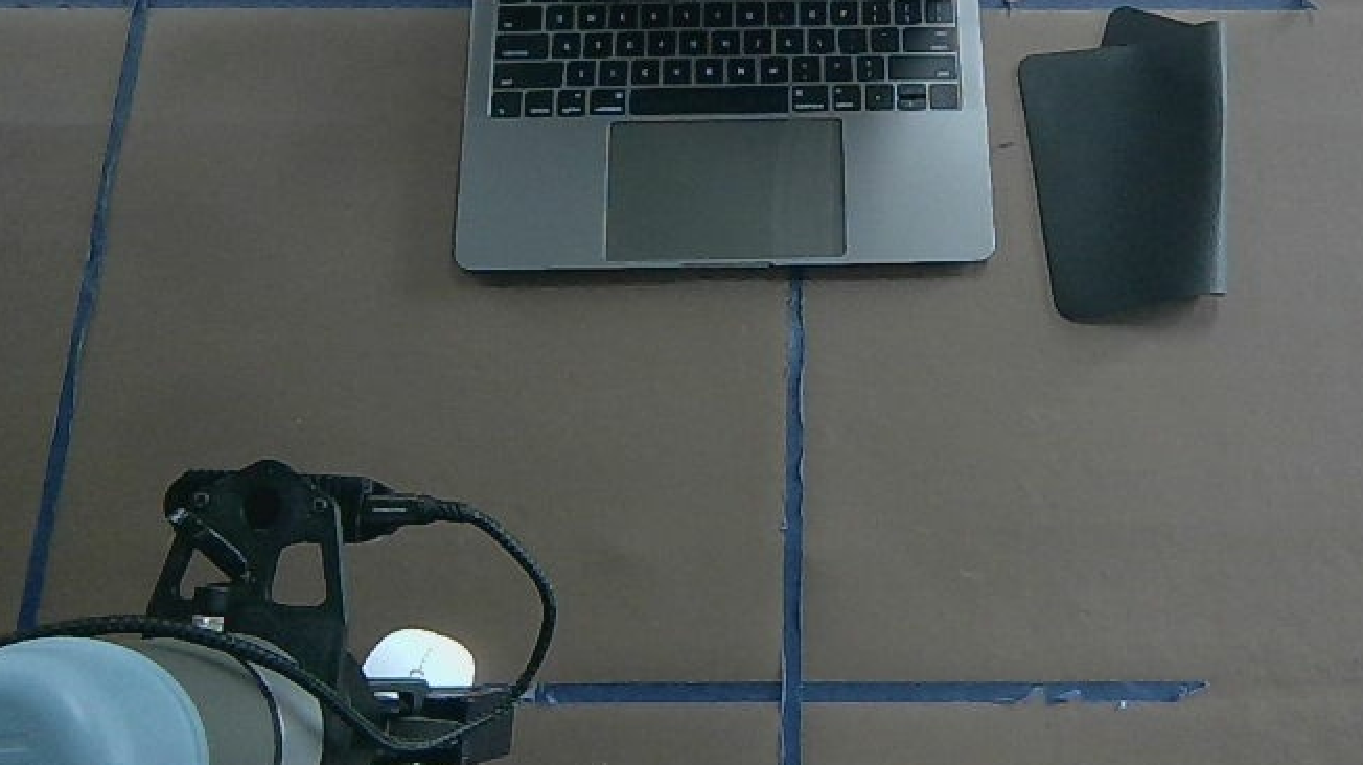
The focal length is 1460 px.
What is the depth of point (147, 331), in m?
0.822
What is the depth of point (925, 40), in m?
0.883
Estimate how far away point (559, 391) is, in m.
0.811
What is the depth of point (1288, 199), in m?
0.857
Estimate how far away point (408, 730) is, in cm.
59.1
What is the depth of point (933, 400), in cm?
81.4
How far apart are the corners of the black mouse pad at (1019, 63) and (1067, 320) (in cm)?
16.2
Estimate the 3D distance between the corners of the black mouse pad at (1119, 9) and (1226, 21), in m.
0.064
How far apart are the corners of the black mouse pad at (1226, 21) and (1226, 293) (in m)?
0.165
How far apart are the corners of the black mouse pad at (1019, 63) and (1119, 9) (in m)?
0.071
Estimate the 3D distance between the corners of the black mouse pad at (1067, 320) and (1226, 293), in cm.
9.0
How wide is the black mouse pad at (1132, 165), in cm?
10.8
